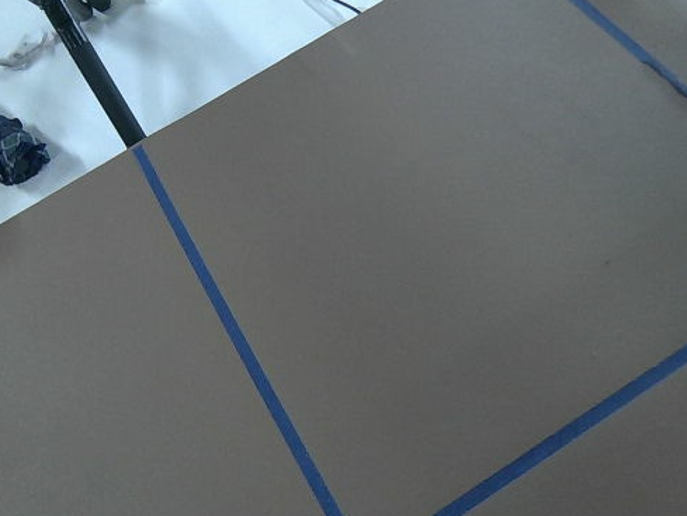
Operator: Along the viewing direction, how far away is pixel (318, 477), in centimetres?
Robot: Approx. 44.3 cm.
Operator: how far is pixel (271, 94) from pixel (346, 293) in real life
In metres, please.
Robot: Approx. 0.204 m.
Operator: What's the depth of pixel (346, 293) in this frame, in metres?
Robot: Approx. 0.495 m.
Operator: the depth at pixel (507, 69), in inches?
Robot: Approx. 21.9 in.
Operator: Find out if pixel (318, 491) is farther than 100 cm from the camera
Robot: No.
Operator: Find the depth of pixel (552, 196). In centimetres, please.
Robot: Approx. 50.2 cm.
